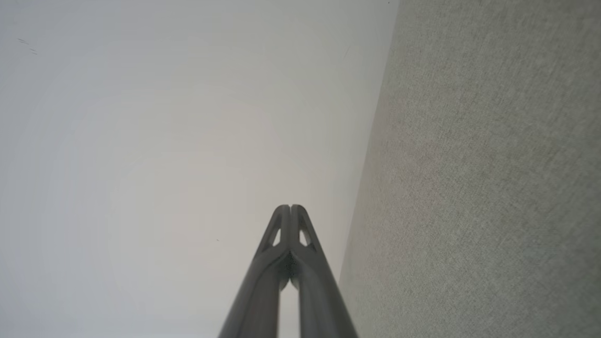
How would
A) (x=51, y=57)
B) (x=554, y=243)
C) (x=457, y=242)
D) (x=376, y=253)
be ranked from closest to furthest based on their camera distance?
(x=554, y=243), (x=457, y=242), (x=376, y=253), (x=51, y=57)

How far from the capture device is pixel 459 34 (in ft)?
0.604

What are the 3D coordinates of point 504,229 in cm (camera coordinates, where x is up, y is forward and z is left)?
(-3.4, 14.3, -11.3)

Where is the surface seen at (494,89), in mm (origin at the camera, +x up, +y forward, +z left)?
(46, 154, -112)

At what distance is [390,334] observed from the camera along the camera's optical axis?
265 millimetres

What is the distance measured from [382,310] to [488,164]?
20.8 cm

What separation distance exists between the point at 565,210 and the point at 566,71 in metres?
0.062

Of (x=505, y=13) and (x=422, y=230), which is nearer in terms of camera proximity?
(x=505, y=13)

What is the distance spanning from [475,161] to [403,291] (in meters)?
0.143

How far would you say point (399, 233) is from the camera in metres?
0.252

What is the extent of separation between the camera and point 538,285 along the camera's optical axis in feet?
0.403

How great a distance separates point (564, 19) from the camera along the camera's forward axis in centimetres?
11.7

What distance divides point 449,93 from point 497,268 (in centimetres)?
12.0

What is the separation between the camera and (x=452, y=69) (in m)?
0.191

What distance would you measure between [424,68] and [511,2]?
0.082m

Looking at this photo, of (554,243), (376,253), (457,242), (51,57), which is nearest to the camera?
(554,243)

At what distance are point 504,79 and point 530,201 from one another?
6.8cm

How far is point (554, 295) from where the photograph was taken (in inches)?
4.54

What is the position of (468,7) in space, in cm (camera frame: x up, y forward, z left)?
(10.6, 17.7, -11.0)

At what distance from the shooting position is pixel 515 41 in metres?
0.141

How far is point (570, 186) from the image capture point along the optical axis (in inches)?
4.44

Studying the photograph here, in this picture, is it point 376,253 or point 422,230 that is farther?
point 376,253

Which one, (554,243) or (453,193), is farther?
(453,193)
